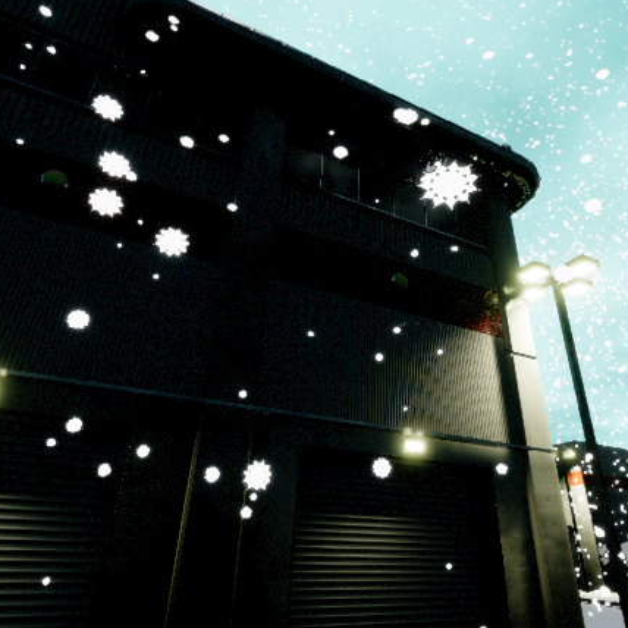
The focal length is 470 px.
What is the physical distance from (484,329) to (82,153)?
10677 mm

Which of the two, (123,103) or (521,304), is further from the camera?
(521,304)

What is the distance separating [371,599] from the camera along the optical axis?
9.25m

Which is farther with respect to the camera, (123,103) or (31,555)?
(123,103)

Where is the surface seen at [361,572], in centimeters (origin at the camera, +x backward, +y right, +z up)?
(-936, 97, -499)

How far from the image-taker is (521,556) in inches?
417

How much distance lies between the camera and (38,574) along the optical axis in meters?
7.40

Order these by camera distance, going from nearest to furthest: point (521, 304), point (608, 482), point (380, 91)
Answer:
point (380, 91), point (521, 304), point (608, 482)

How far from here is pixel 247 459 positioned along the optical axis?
8695 millimetres

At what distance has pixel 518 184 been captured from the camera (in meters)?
15.0

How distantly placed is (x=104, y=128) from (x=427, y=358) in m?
9.07

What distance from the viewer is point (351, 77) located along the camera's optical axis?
1241cm

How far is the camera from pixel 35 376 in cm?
777

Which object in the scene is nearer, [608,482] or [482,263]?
[482,263]

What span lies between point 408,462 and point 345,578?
2.77 metres

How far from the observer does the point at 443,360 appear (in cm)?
1180

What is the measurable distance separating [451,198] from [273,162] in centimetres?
1104

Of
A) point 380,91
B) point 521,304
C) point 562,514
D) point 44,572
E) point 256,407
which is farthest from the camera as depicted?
point 521,304

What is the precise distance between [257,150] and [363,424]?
23.0 feet

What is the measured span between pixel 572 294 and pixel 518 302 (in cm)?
211

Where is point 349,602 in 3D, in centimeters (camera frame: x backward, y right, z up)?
(-907, 72, -536)

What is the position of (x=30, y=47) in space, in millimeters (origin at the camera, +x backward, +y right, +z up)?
(-10026, -5990, 5694)

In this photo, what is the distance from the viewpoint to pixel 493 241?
1422 cm
